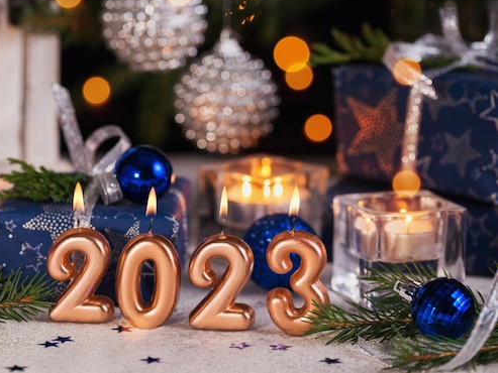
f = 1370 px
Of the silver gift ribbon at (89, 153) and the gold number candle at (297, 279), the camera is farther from the silver gift ribbon.
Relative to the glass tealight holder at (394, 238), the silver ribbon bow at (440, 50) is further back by 12.2 centimeters.
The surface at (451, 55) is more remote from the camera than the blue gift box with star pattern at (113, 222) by 13.5 centimeters.
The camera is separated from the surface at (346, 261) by 82.3 centimeters.
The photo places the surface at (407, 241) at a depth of 79.8 centimeters.
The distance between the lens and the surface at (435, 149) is 87.4 centimeters.
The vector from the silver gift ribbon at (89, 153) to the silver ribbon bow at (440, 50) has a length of 24.7 centimeters.
